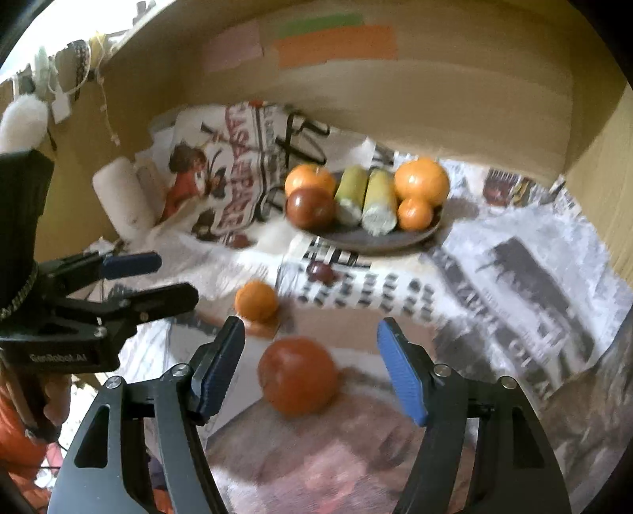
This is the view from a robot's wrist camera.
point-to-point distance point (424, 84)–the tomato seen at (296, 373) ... 40.9 centimeters
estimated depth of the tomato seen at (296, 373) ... 12.0 centimeters
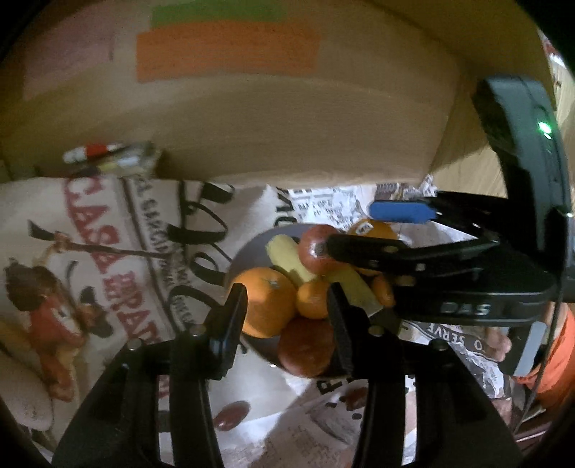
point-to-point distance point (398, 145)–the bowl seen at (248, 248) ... 30.9 centimeters
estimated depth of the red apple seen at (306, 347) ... 14.3 centimeters
